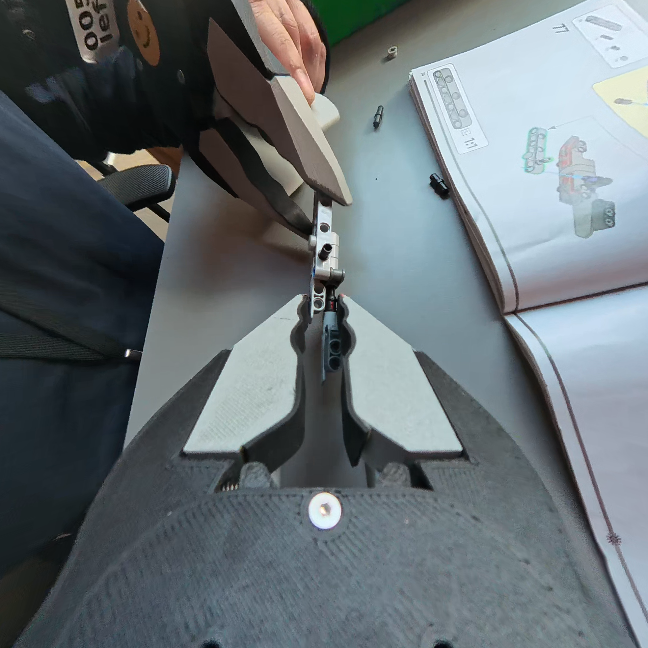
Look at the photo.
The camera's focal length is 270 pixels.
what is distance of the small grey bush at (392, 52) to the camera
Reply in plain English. Relative to the camera, the small grey bush at (392, 52) sits at a depth of 9 inches.
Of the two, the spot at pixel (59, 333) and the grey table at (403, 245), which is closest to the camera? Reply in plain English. In the comparison between the spot at pixel (59, 333) and the grey table at (403, 245), the closer to the camera is the grey table at (403, 245).
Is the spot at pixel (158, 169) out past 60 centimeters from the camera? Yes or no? No.
